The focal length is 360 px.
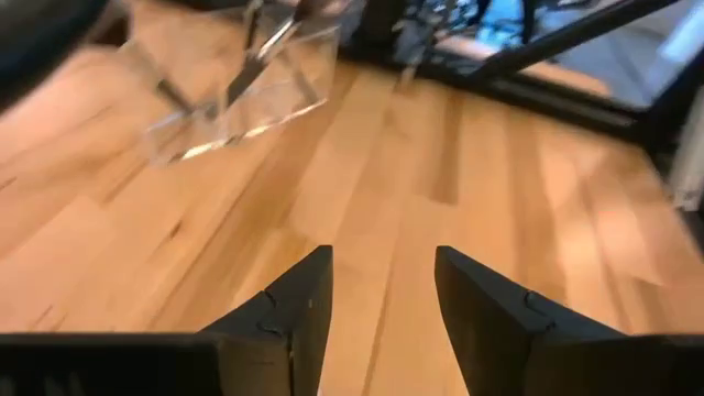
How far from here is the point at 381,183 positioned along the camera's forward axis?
31.8cm

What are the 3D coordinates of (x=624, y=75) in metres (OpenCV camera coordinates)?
(2.115, -0.989, 2.762)

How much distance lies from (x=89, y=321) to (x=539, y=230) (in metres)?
0.335

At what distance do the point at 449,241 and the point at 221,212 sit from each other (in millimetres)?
177

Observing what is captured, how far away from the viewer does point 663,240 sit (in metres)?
0.336

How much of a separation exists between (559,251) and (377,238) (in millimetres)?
158

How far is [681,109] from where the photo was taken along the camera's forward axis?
16.22 inches

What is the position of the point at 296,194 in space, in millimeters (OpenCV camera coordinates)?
(-47, -6, 290)

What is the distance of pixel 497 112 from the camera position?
446 millimetres

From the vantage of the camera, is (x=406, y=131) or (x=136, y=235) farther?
(x=406, y=131)

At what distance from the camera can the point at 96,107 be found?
318mm

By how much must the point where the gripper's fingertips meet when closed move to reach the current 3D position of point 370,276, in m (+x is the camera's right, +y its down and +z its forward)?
(0.001, 0.034, 0.140)

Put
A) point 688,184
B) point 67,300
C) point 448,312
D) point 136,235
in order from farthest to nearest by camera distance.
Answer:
1. point 688,184
2. point 136,235
3. point 67,300
4. point 448,312

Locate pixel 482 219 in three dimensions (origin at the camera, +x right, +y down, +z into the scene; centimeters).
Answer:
(11.1, 1.6, 30.9)

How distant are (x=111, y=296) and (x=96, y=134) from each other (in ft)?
0.519

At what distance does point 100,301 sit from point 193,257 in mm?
55

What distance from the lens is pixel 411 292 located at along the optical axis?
248 mm

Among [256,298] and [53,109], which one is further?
[53,109]

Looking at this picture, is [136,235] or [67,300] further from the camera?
[136,235]

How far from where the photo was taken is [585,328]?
6.0cm

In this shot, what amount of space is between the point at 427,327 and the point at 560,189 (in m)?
0.228

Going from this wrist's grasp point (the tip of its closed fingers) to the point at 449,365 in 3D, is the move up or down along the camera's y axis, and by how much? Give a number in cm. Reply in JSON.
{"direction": "down", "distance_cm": 8.1}

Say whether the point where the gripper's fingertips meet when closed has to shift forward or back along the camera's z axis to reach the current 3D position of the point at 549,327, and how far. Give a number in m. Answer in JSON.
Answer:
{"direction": "back", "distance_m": 0.049}

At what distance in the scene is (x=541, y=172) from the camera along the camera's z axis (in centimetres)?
37.6

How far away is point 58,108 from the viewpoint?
30.7cm

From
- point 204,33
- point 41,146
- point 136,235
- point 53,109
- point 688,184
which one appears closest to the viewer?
point 136,235

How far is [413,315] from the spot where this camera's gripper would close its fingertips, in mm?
141
